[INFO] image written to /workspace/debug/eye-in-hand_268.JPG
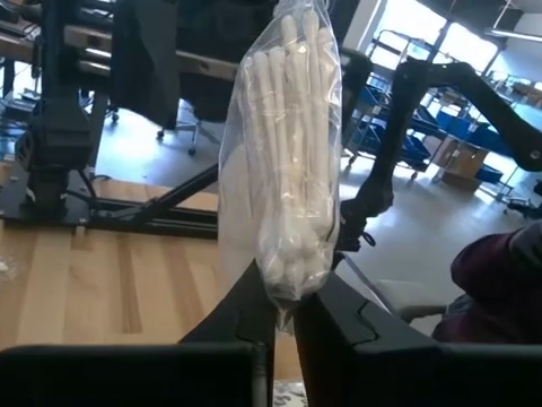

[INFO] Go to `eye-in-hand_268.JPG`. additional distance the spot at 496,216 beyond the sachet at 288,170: 528.5 centimetres
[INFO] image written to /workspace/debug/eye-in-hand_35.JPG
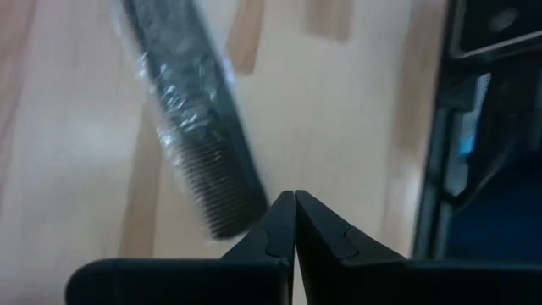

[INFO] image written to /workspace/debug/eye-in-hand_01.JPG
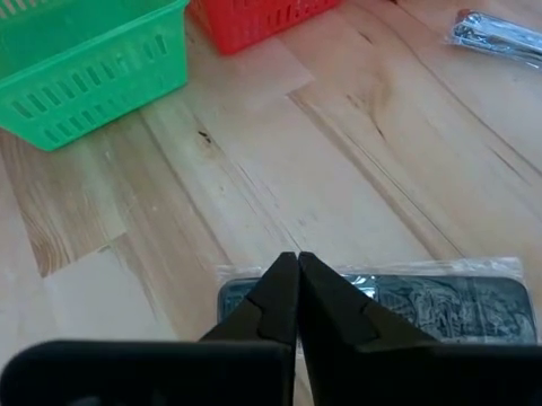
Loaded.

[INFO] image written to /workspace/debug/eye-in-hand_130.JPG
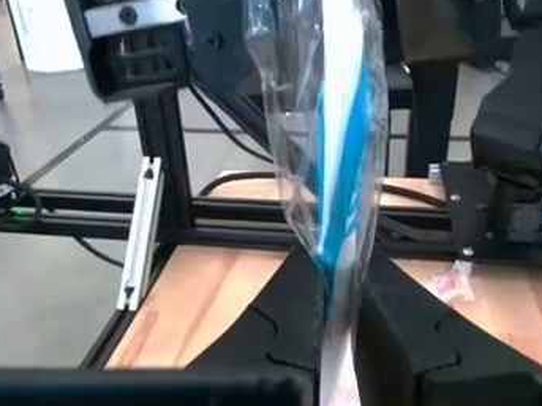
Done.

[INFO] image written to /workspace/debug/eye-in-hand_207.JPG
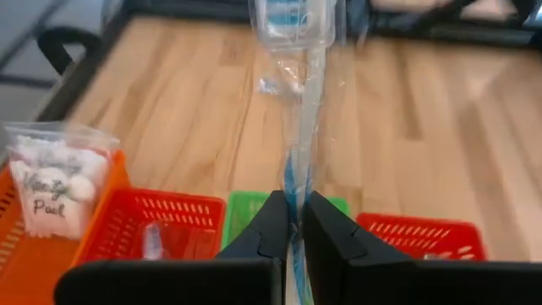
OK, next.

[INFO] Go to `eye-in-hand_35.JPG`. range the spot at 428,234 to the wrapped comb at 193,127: 13.6 centimetres
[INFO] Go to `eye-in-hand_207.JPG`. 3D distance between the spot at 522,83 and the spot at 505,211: 24.8 centimetres
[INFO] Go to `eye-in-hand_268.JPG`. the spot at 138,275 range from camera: 53.1 centimetres
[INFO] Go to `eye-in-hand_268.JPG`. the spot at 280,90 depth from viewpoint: 8.8 centimetres
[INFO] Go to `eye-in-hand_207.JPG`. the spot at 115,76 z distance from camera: 42.6 centimetres
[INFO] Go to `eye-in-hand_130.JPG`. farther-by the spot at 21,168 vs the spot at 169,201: 215.5 centimetres
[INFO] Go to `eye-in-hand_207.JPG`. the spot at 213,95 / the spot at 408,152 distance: 28.2 centimetres
